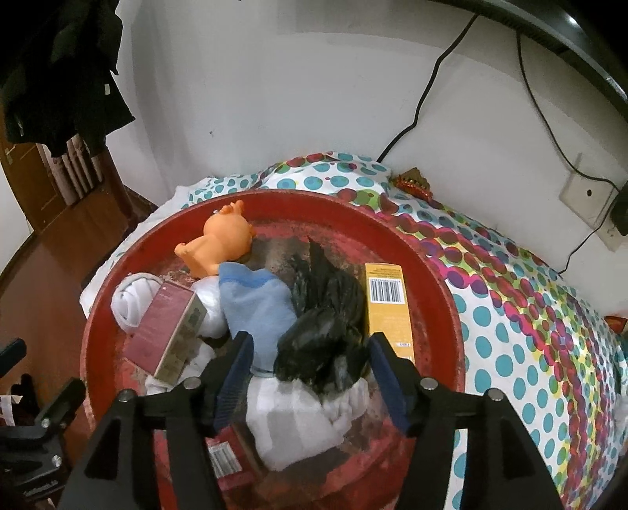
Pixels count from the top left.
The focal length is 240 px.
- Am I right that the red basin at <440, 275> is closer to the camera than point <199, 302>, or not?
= no
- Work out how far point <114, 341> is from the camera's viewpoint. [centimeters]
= 16.3
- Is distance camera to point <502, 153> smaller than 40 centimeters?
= yes
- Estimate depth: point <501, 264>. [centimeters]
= 25.9
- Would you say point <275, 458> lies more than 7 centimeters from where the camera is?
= yes
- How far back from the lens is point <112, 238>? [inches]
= 42.8
